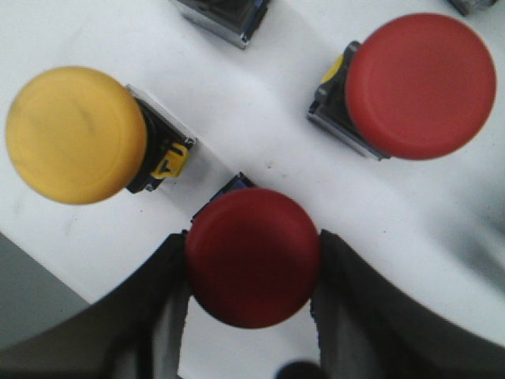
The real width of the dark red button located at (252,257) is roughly 3.9 cm.
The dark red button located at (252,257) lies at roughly 10.7 cm from the camera.
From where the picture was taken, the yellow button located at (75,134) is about 10.6 cm away.
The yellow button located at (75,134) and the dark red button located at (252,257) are 5.9 cm apart.
